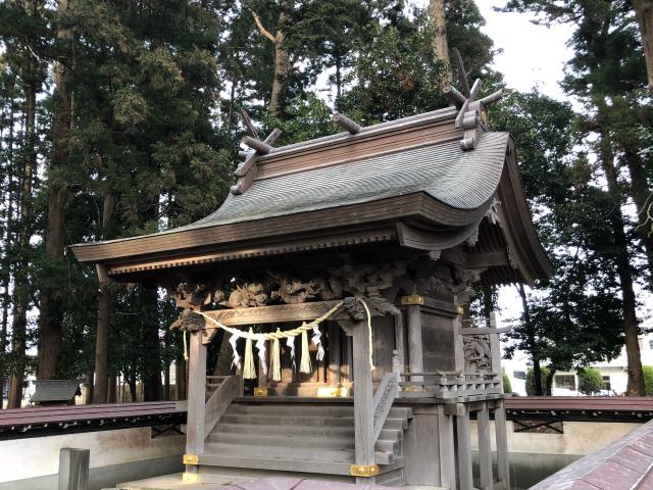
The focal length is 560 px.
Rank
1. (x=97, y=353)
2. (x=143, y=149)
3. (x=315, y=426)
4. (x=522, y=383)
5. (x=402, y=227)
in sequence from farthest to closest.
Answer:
1. (x=522, y=383)
2. (x=143, y=149)
3. (x=97, y=353)
4. (x=315, y=426)
5. (x=402, y=227)

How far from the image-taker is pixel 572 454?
10688 millimetres

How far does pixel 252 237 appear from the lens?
294 inches

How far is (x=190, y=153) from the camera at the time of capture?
16.7 meters

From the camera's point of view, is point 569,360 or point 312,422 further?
point 569,360

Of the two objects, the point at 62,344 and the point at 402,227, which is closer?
the point at 402,227

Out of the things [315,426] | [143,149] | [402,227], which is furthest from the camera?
[143,149]

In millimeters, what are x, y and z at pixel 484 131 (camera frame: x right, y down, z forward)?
(2779, -2006, 9914)

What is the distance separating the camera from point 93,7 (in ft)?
52.9

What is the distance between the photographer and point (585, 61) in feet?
70.4

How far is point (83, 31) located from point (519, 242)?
13.8 meters

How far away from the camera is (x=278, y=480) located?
1623mm

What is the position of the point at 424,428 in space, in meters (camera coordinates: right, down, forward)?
(1.34, 2.50, 7.67)

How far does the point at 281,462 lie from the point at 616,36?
1940 cm

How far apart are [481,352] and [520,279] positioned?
5.67ft

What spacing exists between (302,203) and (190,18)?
13.3 meters

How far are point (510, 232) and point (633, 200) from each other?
1067cm

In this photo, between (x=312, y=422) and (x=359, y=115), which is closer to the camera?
(x=312, y=422)

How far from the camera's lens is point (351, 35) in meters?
21.3

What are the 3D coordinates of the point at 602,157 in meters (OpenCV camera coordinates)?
(8.65, -2.73, 17.62)

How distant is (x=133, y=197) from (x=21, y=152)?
741 cm

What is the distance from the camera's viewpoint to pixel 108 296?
53.5 feet

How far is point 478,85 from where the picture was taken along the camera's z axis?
10234mm
